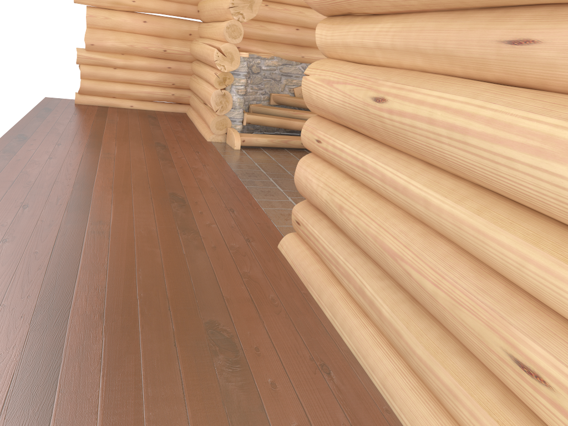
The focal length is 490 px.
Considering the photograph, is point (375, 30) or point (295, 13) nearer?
point (375, 30)

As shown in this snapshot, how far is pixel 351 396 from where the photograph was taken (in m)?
2.56

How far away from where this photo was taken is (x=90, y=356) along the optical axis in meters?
2.61

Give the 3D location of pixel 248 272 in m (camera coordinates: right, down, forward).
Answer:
(-0.28, 0.46, 3.79)

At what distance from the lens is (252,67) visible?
8.97m

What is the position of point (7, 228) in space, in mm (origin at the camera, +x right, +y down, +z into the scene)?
(-2260, 125, 4020)

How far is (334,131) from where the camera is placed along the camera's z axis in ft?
11.7

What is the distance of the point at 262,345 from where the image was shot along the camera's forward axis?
290 cm

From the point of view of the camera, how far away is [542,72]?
1.89m

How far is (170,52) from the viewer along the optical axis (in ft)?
34.5

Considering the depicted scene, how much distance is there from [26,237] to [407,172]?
301 centimetres

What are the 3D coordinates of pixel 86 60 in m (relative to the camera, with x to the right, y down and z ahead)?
(-4.09, -3.16, 10.18)

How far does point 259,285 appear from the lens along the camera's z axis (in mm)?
3602

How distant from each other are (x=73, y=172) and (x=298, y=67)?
5417 mm

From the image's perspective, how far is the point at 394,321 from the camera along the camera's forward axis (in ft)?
8.70

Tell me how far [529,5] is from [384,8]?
1.14m

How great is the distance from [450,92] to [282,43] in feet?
25.4

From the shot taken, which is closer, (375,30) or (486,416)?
(486,416)

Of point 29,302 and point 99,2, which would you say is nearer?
point 29,302

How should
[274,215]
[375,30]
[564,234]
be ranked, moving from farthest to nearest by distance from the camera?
[274,215] > [375,30] > [564,234]

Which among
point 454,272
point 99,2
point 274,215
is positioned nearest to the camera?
point 454,272

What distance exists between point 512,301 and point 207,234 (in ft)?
9.68

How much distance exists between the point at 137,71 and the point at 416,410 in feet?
32.4
